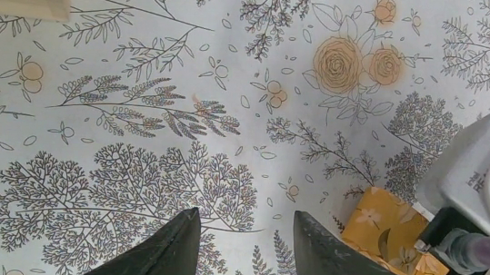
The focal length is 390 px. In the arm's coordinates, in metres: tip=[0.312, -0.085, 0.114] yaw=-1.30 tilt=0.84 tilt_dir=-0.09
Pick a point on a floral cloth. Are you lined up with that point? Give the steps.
Floral cloth: at (259, 79)
Spot straight below the gripper: (184, 182)
Error right in the image ≈ 0.049 m
Error up in the image ≈ 0.065 m
Image right, in the arm's axes = (cos(yaw), sin(yaw)) = (cos(-1.30), sin(-1.30)) = (0.267, -0.964)
Image up, in the arm's axes = (-sin(yaw), cos(yaw)) = (0.964, 0.267)
Move = error right × image right + error up × image up = 0.049 × (0.267, -0.964) + 0.065 × (0.964, 0.267) = (0.076, -0.030) m
Target = tip + move = (0.312, -0.085) + (0.076, -0.030) = (0.388, -0.115) m
Distance to move = √(0.076² + (-0.030)²) = 0.082 m
Lined up (within 0.02 m)? 0.082 ≥ 0.02, so no
